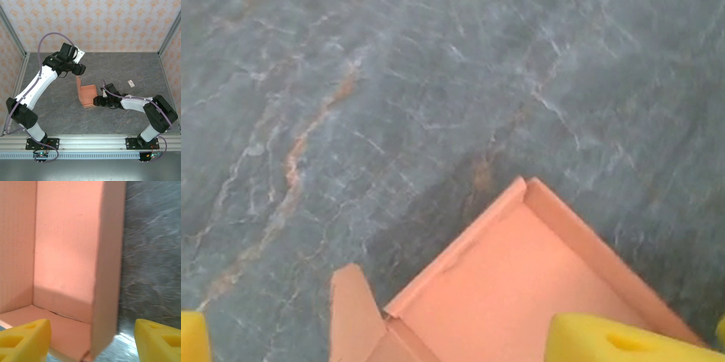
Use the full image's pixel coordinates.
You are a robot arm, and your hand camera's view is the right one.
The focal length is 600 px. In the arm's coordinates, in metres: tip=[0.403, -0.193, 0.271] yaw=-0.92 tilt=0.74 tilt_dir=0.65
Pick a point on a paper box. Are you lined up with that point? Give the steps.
Paper box: pixel (498, 353)
Going straight down, the gripper lands at: (382, 308)
Gap right in the picture ≈ 0.064 m
Gap up in the picture ≈ -0.025 m
Picture right, in the arm's axes = (cos(yaw), sin(yaw)) = (cos(-0.92), sin(-0.92)) = (0.606, -0.796)
Picture up, in the arm's axes = (-sin(yaw), cos(yaw)) = (0.796, 0.606)
Move = gap right * picture right + gap up * picture up = 0.064 * (0.606, -0.796) + (-0.025) * (0.796, 0.606) = (0.019, -0.066) m
New position = tip + move = (0.403, -0.193) + (0.019, -0.066) = (0.422, -0.259) m
Length of the move = sqrt(0.019^2 + (-0.066)^2) = 0.069 m
Lined up (within 0.02 m)? 0.069 >= 0.02, so no
